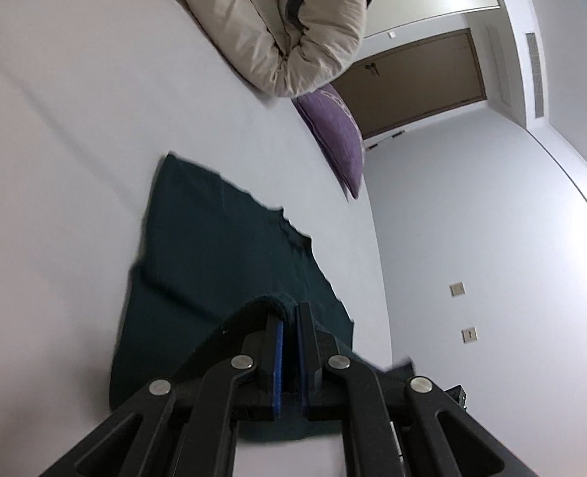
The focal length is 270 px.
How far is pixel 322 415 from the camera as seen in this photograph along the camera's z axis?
2.56 inches

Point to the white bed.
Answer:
[46,133]

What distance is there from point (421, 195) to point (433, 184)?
0.163 meters

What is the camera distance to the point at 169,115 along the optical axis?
11.60 inches

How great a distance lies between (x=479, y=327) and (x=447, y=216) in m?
0.888

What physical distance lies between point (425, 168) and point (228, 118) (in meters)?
2.222

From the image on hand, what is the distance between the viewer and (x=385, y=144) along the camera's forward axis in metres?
2.583

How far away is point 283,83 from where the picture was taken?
0.520 m

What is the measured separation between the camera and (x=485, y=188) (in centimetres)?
175.5

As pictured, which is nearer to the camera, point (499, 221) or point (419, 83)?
point (499, 221)

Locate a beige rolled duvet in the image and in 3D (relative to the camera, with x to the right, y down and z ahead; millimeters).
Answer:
(270, 11), at (-50, -518, 445)

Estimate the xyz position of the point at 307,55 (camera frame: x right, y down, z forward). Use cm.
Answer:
(3.2, -39.9, 48.7)

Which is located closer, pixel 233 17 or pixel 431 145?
pixel 233 17

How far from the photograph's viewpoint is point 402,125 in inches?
99.19

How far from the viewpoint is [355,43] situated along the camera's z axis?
0.465 meters

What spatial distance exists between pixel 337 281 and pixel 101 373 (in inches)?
22.17

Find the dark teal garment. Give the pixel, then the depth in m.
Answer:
(217, 252), 0.297 m

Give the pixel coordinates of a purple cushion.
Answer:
(337, 133)

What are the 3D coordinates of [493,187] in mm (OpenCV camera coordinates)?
(1641, -416, 1717)

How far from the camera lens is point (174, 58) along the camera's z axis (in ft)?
1.065

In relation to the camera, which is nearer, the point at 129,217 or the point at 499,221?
the point at 129,217
